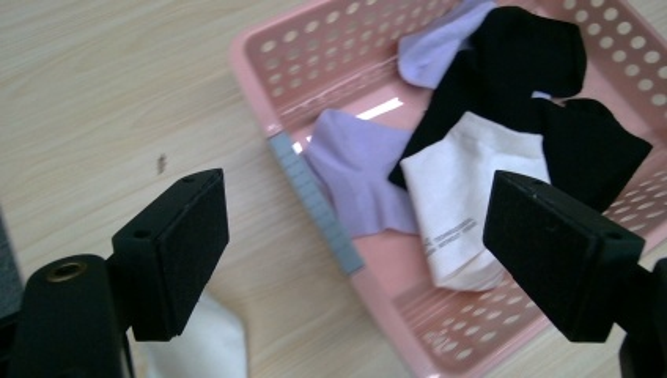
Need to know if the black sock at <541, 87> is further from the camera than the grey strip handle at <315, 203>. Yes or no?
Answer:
yes
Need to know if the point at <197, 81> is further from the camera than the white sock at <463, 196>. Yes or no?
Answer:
yes
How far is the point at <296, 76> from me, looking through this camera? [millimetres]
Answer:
243 millimetres
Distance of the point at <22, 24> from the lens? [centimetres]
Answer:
27.9 centimetres
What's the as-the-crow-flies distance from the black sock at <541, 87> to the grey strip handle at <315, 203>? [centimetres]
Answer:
22.2 centimetres
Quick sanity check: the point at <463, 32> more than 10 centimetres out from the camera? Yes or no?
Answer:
yes
